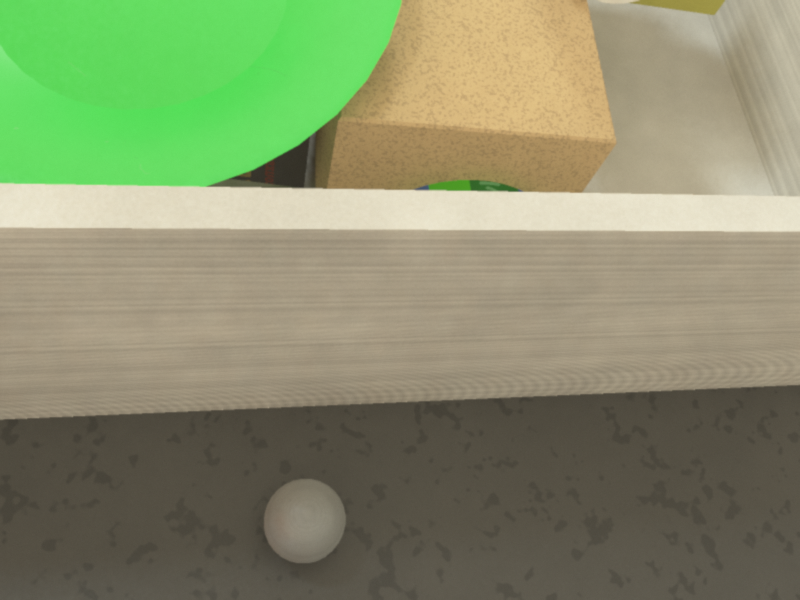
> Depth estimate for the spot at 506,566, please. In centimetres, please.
Maybe 24.9cm.
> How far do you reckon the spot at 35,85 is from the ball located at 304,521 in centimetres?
Somewhere around 14.5cm.
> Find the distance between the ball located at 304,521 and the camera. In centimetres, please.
22.0cm from the camera.
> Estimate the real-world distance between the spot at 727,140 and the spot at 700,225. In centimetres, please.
Close to 20.4cm.
